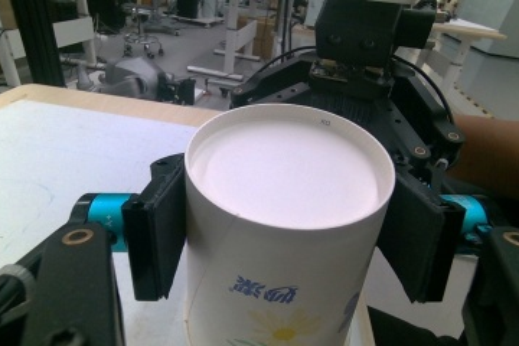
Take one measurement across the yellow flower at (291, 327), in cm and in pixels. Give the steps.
True size ≈ 1.8 cm
Endpoints: (255, 327), (319, 327)
Size in pixels = 319 − 255 = 64 px
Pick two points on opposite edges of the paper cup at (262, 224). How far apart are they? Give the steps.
True size ≈ 5.1 cm
Endpoints: (188, 224), (379, 224)
Size in pixels = 379 − 188 = 191 px
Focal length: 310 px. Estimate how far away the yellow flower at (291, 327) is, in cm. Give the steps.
Distance from the camera = focal length × true size ÷ size in pixels = 310 × 1.8 ÷ 64 = 8.7 cm
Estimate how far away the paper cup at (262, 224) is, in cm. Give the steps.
Distance from the camera = focal length × true size ÷ size in pixels = 310 × 5.1 ÷ 191 = 8.3 cm
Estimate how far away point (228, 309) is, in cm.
8.6
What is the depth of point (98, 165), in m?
0.382
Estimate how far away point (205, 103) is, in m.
2.179
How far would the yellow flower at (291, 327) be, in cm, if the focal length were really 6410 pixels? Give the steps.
Distance from the camera = focal length × true size ÷ size in pixels = 6410 × 1.8 ÷ 64 = 180.3 cm
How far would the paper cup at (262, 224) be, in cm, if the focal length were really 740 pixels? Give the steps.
Distance from the camera = focal length × true size ÷ size in pixels = 740 × 5.1 ÷ 191 = 19.8 cm
